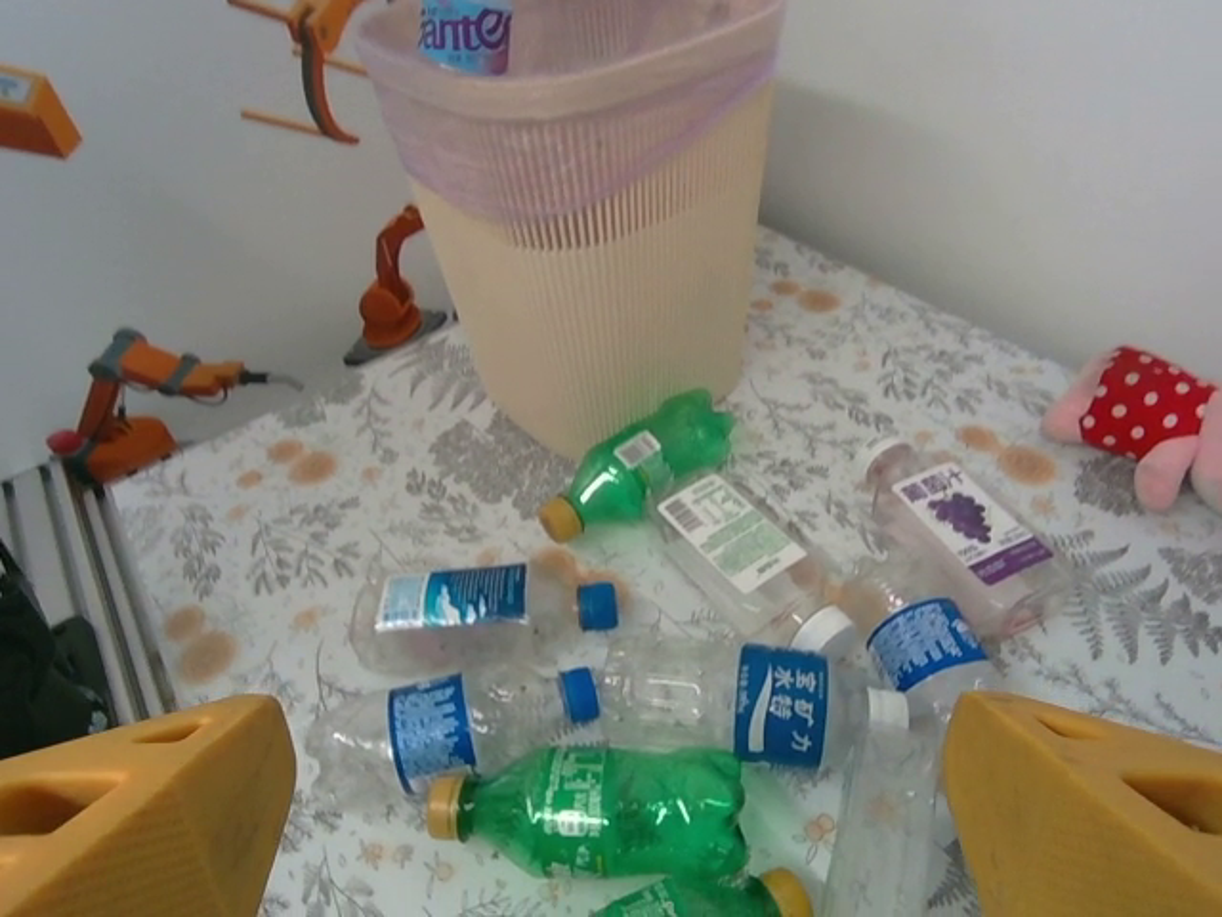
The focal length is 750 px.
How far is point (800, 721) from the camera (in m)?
0.380
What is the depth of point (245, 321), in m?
0.720
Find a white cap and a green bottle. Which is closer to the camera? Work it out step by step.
White cap: pixel (829, 621), depth ≈ 43.8 cm
Green bottle: pixel (566, 810), depth ≈ 35.5 cm
Comparison: 35.5 < 43.8
Answer: green bottle
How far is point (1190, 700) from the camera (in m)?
0.426
